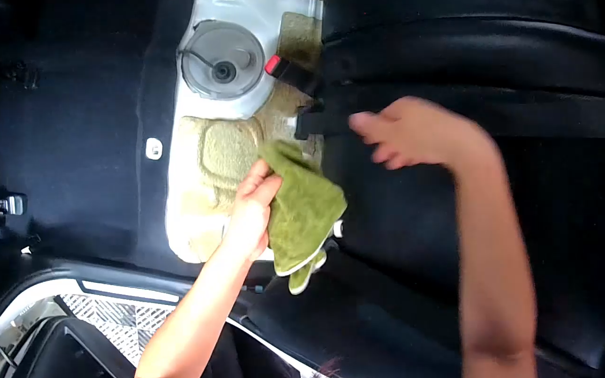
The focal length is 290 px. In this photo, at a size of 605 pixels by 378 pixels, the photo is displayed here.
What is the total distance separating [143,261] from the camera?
690mm

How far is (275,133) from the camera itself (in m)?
0.73

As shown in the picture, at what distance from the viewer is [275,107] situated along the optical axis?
0.71m

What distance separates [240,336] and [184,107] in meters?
0.60

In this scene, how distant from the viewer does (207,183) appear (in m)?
0.63

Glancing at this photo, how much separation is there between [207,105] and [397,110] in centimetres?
44.3

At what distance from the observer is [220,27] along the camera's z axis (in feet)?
1.84

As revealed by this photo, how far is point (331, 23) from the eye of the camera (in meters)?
0.51

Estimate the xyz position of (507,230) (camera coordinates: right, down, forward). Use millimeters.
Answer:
(178, 32, 202)

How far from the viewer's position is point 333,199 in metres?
0.36

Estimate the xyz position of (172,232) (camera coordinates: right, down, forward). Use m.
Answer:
(-0.313, 0.102, 0.644)

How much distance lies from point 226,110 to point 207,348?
1.598 feet

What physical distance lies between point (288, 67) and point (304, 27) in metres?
0.11

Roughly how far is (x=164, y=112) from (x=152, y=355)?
477 mm

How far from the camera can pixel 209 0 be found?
53.4 centimetres

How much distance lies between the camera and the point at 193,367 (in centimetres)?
29.5

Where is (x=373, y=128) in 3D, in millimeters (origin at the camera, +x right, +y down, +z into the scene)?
(72, -61, 282)
